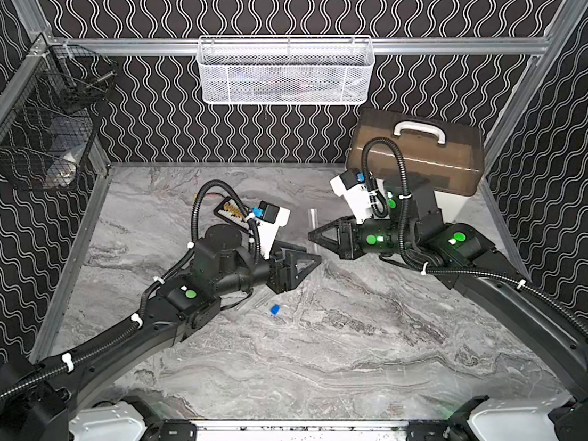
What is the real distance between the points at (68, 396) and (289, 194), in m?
0.82
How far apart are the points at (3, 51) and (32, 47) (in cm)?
9.6
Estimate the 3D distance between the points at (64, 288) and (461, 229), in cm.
94.2
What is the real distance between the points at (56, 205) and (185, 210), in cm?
32.4
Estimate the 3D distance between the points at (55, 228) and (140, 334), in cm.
64.9
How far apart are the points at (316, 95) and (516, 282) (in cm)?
59.5
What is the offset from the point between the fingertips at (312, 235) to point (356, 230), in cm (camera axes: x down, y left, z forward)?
-1.3, -6.4, -7.9
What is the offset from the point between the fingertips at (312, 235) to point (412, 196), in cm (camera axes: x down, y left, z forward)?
-6.7, -12.2, -17.6
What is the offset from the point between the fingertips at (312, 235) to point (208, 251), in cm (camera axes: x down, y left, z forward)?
1.2, 16.5, -16.0
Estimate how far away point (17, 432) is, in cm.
43.2
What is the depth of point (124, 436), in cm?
60.5
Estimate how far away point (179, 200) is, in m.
1.15
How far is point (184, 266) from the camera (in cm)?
62.6
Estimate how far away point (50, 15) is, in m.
0.91
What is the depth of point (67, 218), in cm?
107.6
